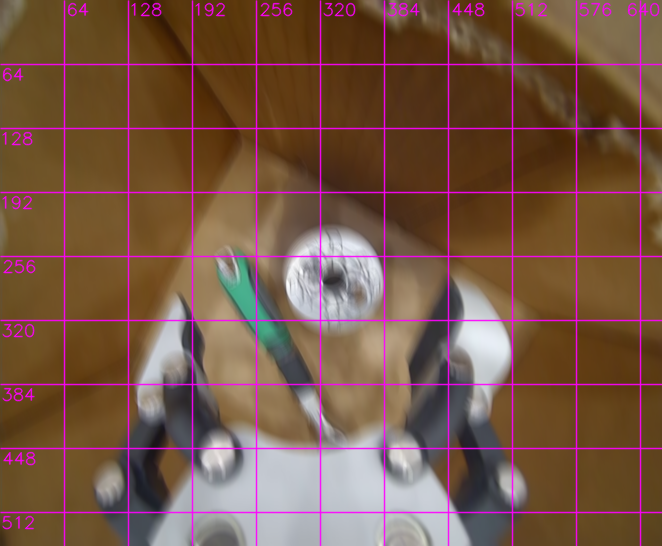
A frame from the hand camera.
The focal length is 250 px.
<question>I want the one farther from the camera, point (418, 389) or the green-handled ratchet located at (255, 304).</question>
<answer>the green-handled ratchet located at (255, 304)</answer>
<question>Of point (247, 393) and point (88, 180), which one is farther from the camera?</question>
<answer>point (247, 393)</answer>
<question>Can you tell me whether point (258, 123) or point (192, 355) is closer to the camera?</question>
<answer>point (192, 355)</answer>
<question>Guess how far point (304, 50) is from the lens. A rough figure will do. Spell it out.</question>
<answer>seventy-three millimetres</answer>
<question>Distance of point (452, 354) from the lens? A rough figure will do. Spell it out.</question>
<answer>seventy-nine millimetres</answer>
